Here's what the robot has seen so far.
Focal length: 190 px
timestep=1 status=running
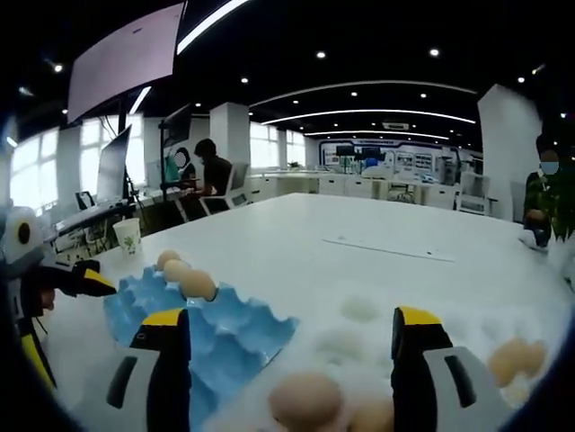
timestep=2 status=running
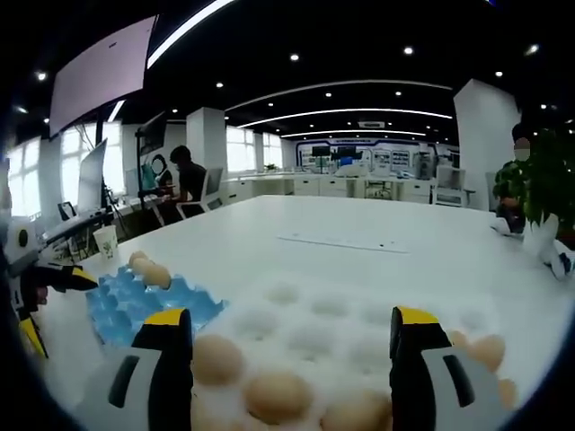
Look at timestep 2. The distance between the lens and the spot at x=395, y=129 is 17.0 ft.
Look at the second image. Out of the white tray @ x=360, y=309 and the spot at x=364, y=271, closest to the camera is the white tray @ x=360, y=309.
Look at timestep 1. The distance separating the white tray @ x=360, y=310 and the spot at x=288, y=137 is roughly 21.0 ft.
